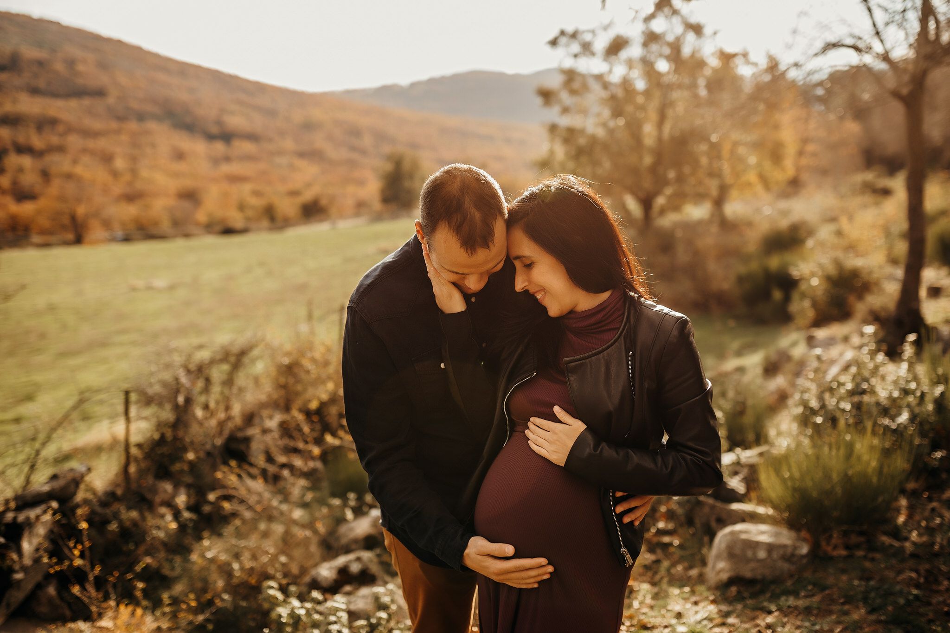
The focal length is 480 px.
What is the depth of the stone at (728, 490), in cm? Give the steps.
Edge pixels: (709, 493), (745, 493)
Physical size ≈ 31.4 cm
Apparent size = 745 - 709 = 36 px
Depth = focal length × physical size / apparent size = 480 × 31.4 / 36 = 418.7 cm
